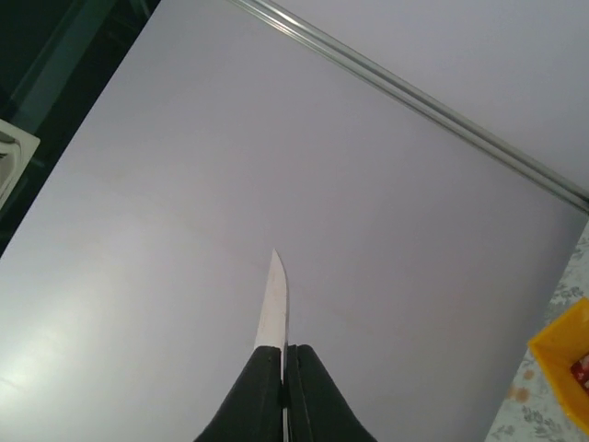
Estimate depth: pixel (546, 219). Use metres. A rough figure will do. 0.83 m.
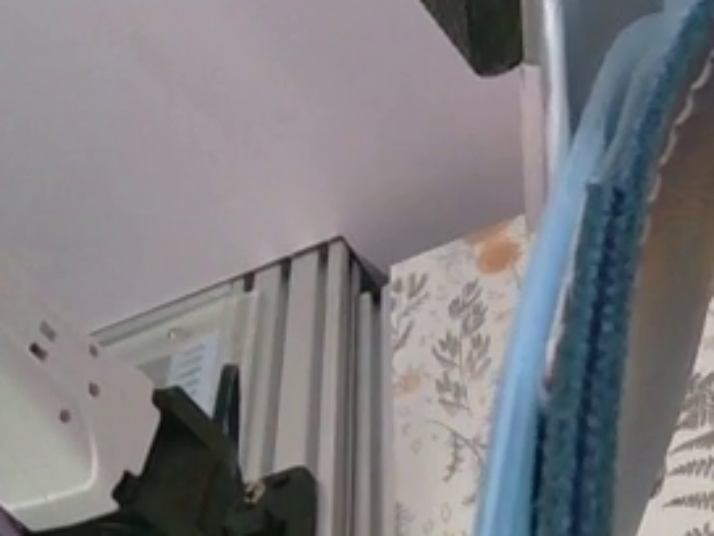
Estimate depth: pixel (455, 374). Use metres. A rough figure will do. 0.65 m.
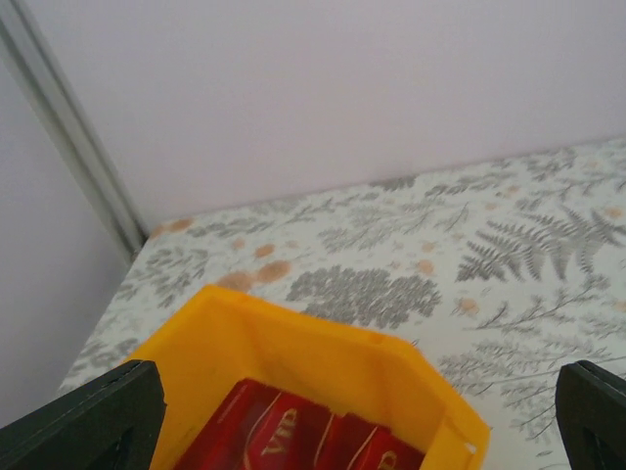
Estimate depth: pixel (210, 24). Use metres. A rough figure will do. 0.42 m.
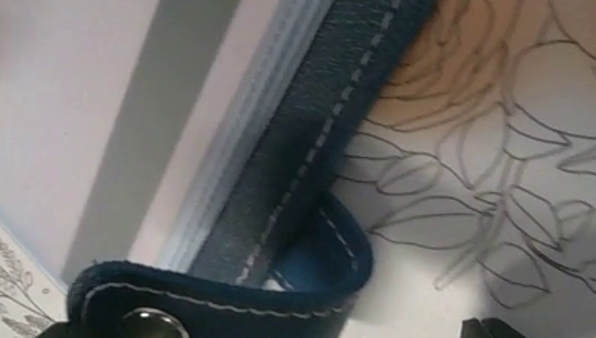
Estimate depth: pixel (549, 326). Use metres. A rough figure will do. 0.09 m.
